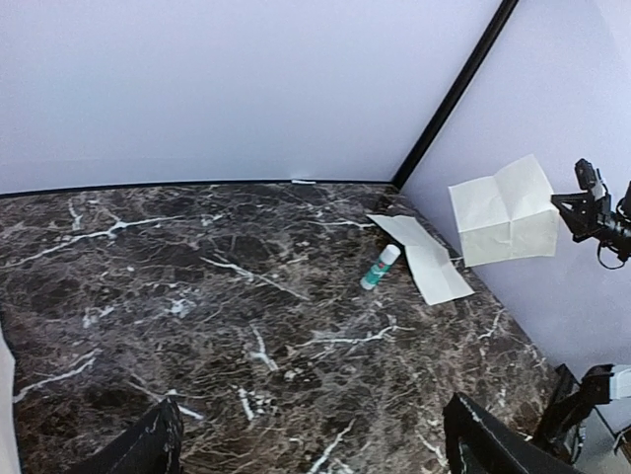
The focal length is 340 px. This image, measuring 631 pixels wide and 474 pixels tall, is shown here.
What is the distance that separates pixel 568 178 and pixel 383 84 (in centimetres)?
50.3

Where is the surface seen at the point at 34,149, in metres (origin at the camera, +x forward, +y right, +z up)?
(0.379, -0.408, 0.132)

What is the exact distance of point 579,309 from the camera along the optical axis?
24.83 inches

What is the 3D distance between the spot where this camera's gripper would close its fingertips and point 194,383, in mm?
291

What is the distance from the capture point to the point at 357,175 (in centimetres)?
89.4

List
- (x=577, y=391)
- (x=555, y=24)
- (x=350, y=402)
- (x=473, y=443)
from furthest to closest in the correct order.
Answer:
(x=555, y=24)
(x=577, y=391)
(x=350, y=402)
(x=473, y=443)

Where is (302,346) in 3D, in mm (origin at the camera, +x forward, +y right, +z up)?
(431, -7, -141)

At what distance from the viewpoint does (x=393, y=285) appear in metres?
0.61

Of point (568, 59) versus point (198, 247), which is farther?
point (568, 59)

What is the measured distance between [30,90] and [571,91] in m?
1.07

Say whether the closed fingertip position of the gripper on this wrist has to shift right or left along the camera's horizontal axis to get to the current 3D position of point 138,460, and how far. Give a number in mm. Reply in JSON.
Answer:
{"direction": "left", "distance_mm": 43}

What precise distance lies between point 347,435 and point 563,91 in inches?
34.19

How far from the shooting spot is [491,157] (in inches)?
31.32

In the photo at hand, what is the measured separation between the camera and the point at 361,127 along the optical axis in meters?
0.76

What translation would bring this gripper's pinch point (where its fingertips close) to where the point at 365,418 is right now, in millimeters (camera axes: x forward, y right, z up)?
(290, 71, -172)

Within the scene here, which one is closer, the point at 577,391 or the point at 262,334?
the point at 262,334

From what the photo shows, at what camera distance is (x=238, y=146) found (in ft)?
2.01

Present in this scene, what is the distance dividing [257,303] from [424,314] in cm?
31.5

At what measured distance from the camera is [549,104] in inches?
25.41

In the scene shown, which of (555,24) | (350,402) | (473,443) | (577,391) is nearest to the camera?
(473,443)

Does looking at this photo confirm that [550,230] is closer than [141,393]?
No

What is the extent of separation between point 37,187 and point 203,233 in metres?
0.30

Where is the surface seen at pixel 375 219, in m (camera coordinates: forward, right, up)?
(0.748, 0.152, 0.041)

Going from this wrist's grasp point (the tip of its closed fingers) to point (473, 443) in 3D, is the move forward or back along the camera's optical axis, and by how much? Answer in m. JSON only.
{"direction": "back", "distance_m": 0.021}

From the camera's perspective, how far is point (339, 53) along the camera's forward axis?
1.879 feet

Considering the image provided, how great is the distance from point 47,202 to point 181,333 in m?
0.29

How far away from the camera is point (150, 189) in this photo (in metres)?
0.52
